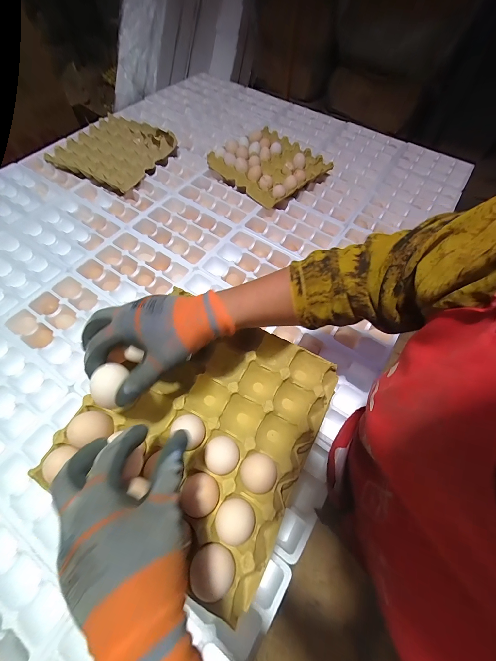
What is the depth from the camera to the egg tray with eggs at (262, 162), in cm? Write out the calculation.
Edge pixels: (207, 158), (332, 167)
True span parallel to the image plane ≈ 40.1 cm
Span in pixels = √((332 - 207)² + (167 - 158)²) = 125 px
Focal length ≈ 260 px
Depth = focal length · true span / span in pixels = 260 · 40.1 / 125 = 83.4 cm
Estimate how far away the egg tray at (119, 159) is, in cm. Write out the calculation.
Edge pixels: (44, 158), (177, 142)
True span parallel to the image plane ≈ 44.2 cm
Span in pixels = √((177 - 44)² + (158 - 142)²) = 134 px
Depth = focal length · true span / span in pixels = 260 · 44.2 / 134 = 85.8 cm
